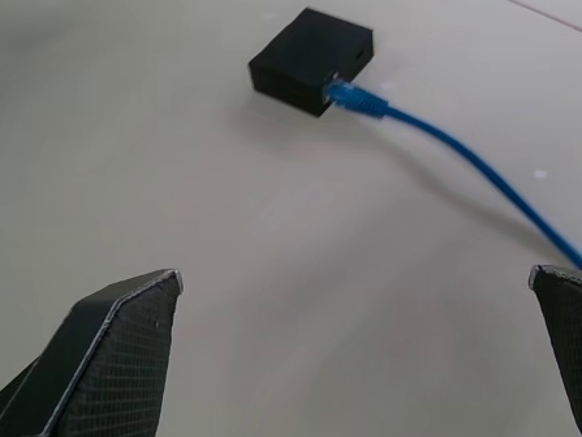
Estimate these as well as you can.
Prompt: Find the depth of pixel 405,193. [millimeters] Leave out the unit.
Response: 220

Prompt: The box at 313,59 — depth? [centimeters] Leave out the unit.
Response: 26.2

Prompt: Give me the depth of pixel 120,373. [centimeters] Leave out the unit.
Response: 7.1

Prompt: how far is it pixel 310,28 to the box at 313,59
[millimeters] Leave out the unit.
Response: 26

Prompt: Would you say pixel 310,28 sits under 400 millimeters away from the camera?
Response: Yes

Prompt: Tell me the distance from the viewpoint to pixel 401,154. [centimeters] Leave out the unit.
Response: 23.4

